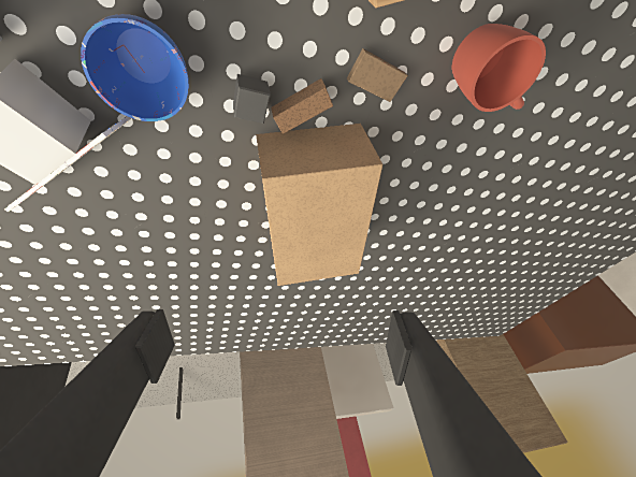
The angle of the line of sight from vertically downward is 50 degrees.
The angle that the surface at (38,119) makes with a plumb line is 1 degree.
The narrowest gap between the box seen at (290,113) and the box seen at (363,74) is 2.6 centimeters.
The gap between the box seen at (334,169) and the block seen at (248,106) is 3.0 centimeters.
